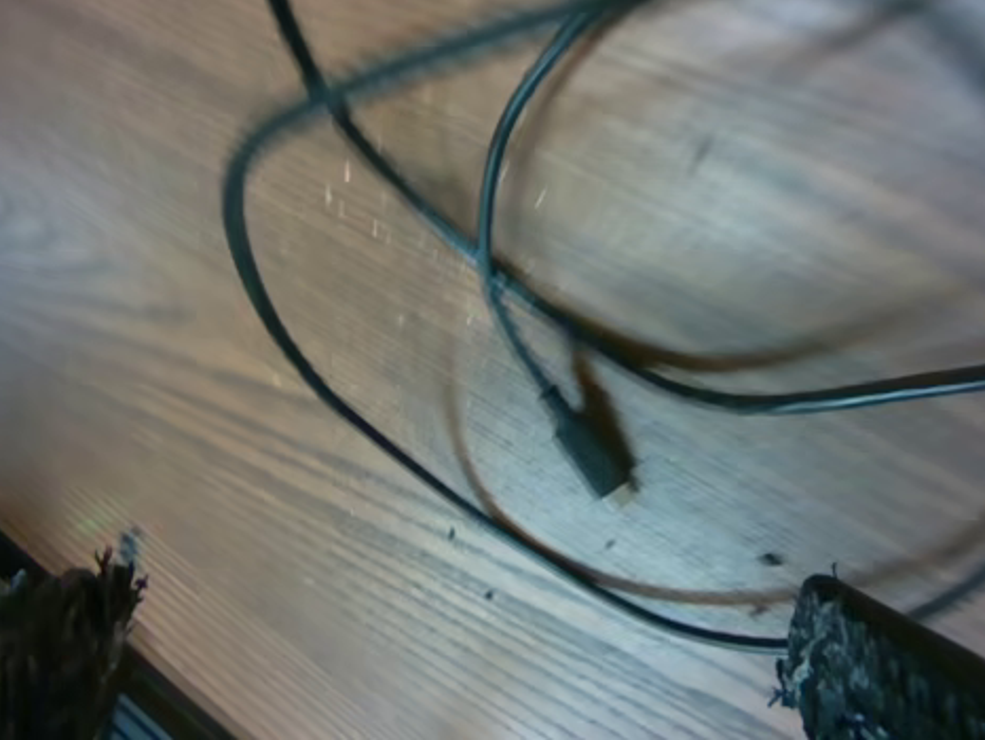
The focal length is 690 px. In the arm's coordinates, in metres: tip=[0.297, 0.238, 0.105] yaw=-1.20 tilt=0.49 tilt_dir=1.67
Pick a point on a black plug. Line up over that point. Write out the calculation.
Black plug: pixel (597, 461)
Spot straight below the gripper: (645, 378)
Error right in the picture ~ -0.011 m
Error up in the picture ~ -0.027 m
Picture right, in the arm's axes = (cos(yaw), sin(yaw)) = (cos(-1.20), sin(-1.20)) = (0.362, -0.932)
Picture up, in the arm's axes = (-sin(yaw), cos(yaw)) = (0.932, 0.362)
Move = error right * picture right + error up * picture up = -0.011 * (0.362, -0.932) + (-0.027) * (0.932, 0.362) = (-0.029, 0.000) m
New position = tip + move = (0.297, 0.238) + (-0.029, 0.000) = (0.268, 0.238) m
Length of the move = sqrt((-0.029)**2 + 0.000**2) = 0.029 m
Lined up to begin with (within 0.02 m)? 0.029 >= 0.02, so no
